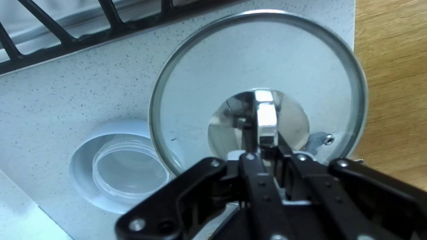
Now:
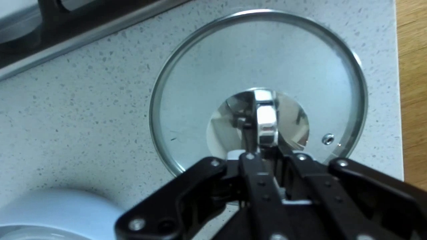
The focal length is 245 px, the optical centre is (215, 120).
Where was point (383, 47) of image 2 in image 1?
[345, 41]
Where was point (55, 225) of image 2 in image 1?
[145, 135]
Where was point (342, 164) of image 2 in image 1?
on the gripper
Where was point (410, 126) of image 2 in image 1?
[371, 104]
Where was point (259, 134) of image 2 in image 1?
moved
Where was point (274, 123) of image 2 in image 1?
moved
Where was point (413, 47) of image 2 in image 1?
[382, 36]
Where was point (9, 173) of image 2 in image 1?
[97, 106]
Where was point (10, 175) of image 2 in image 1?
[97, 108]
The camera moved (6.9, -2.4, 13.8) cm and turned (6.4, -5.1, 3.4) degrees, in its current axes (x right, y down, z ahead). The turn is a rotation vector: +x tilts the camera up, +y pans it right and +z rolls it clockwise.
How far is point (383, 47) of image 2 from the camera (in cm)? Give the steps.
Same point in image 1: (345, 41)
Lens distortion: small
Without the rotation = (345, 41) rotated by (-6.4, 5.1, -3.4) degrees = (365, 59)
Parallax in x = 365 - 383 = -18 px
Pixels from centre = 365 - 215 = 150 px
Depth = (focal length * move right - pixels from centre * move ahead) / parallax = (245 * 6.9 - 150 * 13.8) / (-18) = (1690.5 - 2070) / (-18) = -379.5 / (-18) = 21.1 cm
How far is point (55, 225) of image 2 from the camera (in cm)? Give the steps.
Same point in image 1: (145, 135)
Lens distortion: small
Without the rotation = (145, 135) rotated by (-6.4, 5.1, -3.4) degrees = (169, 166)
Parallax in x = 169 - 55 = 114 px
Pixels from centre = 169 - 215 = -46 px
Depth = (focal length * move right - pixels from centre * move ahead) / parallax = (245 * 6.9 - (-46) * 13.8) / 114 = (1690.5 - (-634.8)) / 114 = 2325.3 / 114 = 20.4 cm
